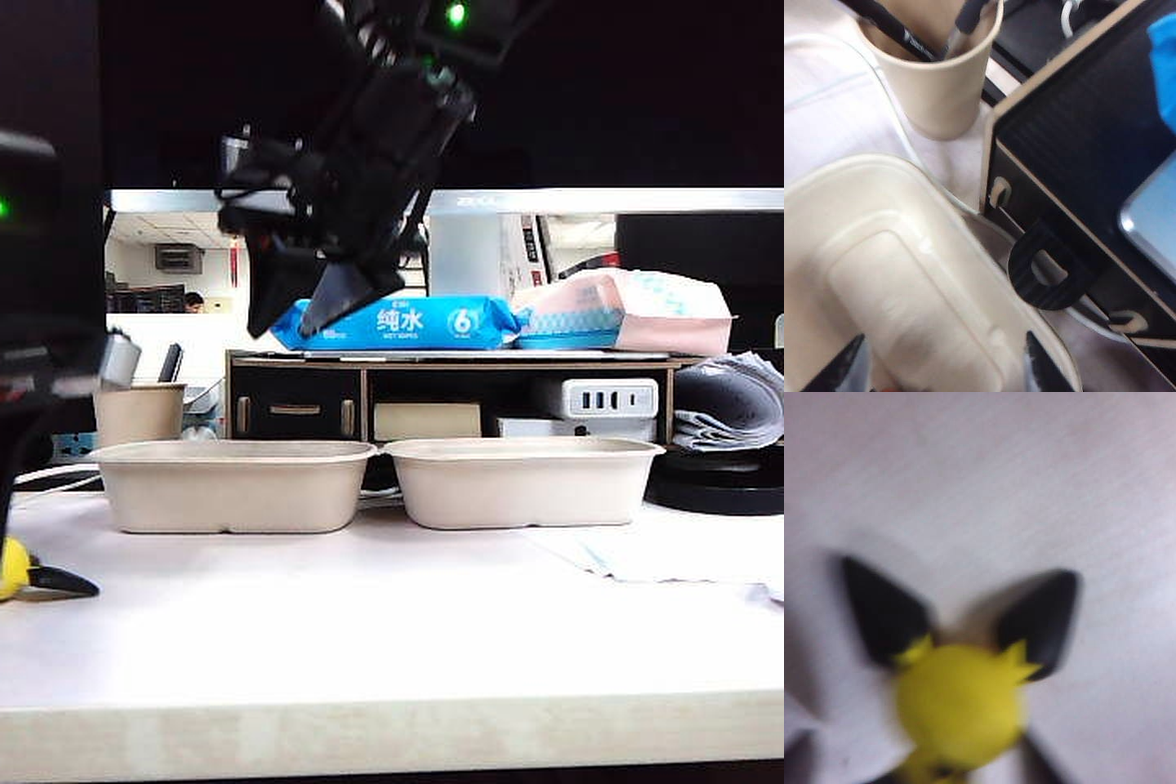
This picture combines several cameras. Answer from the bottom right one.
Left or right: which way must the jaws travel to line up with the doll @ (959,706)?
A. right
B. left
A
